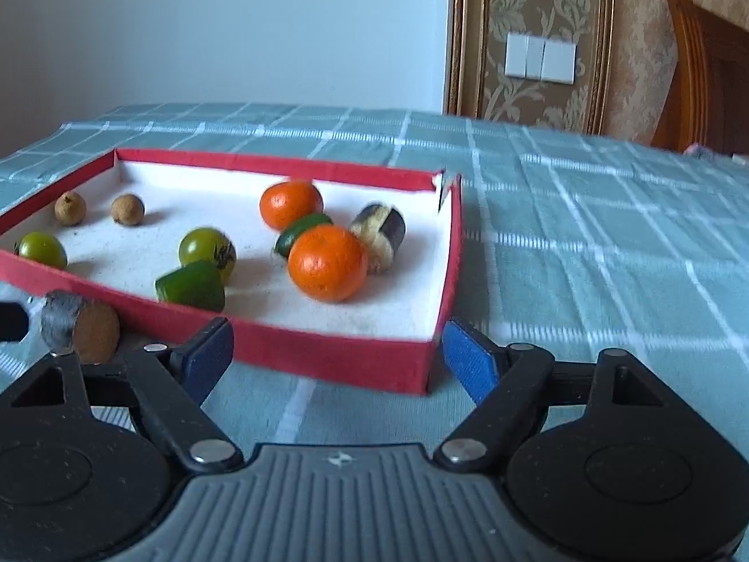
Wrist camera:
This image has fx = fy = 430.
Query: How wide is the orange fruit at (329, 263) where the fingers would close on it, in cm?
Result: 4.3
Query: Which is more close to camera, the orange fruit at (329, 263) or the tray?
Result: tray
